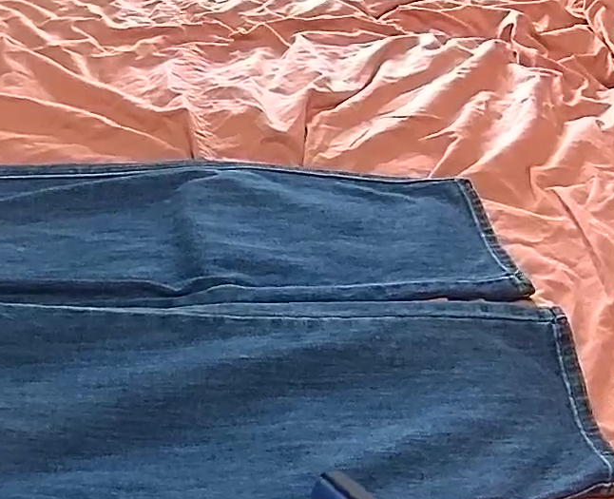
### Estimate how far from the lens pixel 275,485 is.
0.384 meters

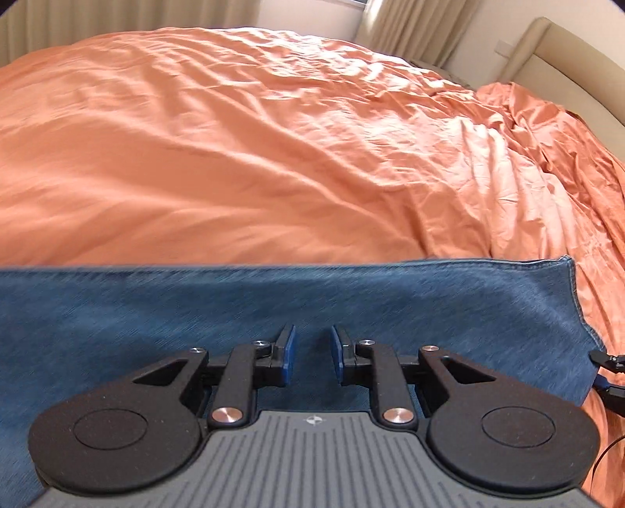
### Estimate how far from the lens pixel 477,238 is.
0.270 meters

